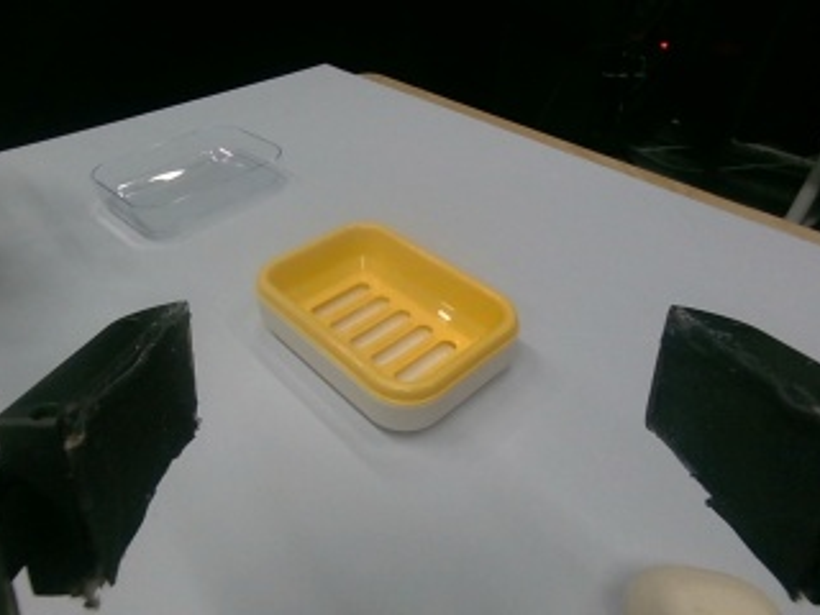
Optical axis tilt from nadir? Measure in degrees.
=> 50
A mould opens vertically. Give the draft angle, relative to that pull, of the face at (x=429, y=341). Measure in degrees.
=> 89
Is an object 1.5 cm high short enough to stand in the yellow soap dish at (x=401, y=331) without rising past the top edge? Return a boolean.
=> true
